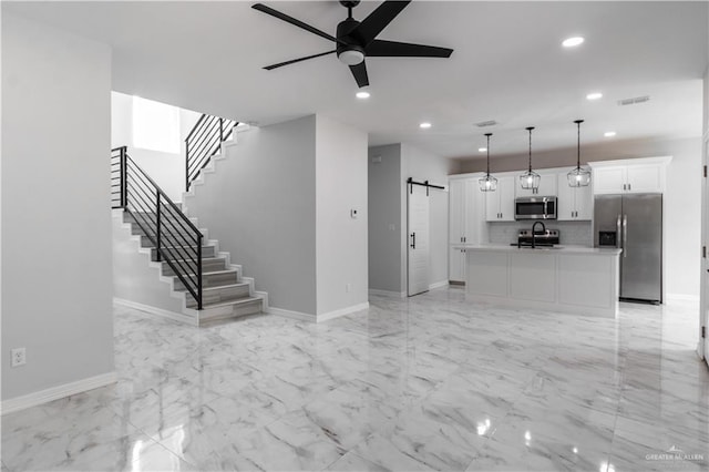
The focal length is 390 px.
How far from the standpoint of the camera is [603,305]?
545 cm

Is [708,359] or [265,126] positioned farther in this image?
[265,126]

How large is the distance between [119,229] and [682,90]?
7.85 m

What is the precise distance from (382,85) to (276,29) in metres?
1.49

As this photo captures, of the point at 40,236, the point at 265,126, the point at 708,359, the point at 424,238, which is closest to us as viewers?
the point at 40,236

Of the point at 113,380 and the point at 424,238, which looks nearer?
the point at 113,380

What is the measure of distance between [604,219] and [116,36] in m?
7.48

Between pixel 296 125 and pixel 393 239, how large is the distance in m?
2.77

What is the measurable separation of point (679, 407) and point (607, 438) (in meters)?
0.87

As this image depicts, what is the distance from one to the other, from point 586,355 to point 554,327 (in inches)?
41.7

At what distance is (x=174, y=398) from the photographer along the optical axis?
2906 mm

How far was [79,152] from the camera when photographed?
302 cm

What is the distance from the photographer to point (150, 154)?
26.8 feet

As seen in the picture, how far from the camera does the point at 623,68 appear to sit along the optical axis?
12.1 ft

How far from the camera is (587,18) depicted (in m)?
2.81

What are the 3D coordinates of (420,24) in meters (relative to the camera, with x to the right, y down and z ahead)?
(0.50, -1.59, 2.90)

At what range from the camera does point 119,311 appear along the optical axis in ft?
18.8

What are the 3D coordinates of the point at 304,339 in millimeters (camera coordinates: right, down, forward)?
(-577, 1186, 4422)

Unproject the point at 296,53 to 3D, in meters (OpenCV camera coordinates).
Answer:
(-0.51, -1.60, 3.38)

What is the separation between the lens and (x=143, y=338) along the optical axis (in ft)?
14.6

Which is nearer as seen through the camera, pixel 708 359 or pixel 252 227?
pixel 708 359

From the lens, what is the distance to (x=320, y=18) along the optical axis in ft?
9.22

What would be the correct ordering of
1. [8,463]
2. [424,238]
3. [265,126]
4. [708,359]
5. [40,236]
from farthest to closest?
[424,238], [265,126], [708,359], [40,236], [8,463]
